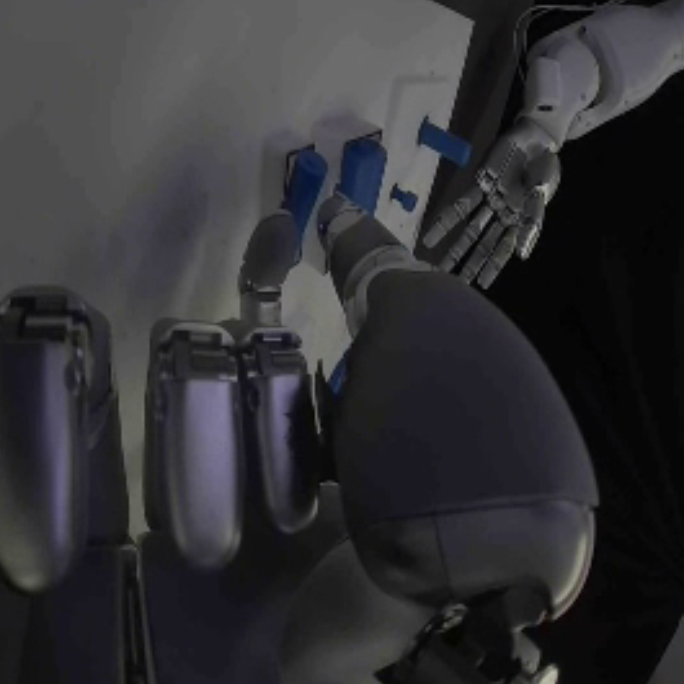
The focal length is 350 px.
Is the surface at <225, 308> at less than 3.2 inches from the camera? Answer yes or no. No
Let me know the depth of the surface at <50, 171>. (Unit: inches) About 2.9 inches
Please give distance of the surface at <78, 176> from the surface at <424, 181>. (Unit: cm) About 32.5 centimeters
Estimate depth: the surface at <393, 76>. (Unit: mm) About 204 millimeters
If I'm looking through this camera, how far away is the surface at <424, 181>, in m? About 0.342 meters
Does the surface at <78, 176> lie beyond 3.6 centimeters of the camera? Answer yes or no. Yes
